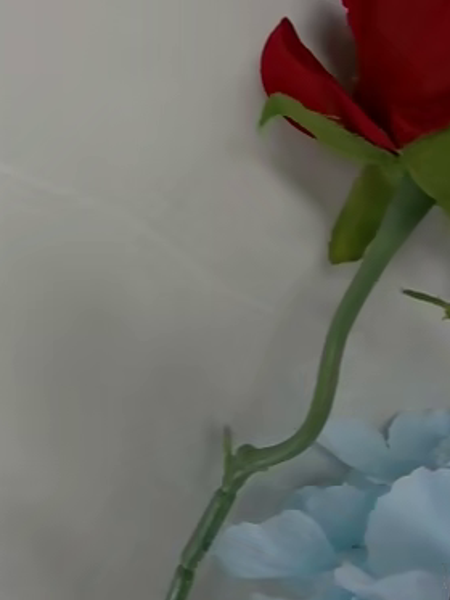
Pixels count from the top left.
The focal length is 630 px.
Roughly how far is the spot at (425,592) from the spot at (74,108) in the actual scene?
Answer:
Approx. 0.145 metres.
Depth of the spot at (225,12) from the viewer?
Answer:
Approx. 0.154 metres.
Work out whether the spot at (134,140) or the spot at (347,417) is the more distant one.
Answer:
The spot at (347,417).
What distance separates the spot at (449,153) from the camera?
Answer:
Approx. 0.108 metres.
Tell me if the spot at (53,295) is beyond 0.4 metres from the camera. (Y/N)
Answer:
N.
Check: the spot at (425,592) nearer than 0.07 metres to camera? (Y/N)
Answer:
N.
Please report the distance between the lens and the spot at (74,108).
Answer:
Approx. 0.159 metres.
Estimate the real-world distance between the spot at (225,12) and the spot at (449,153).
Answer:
Approx. 0.075 metres.
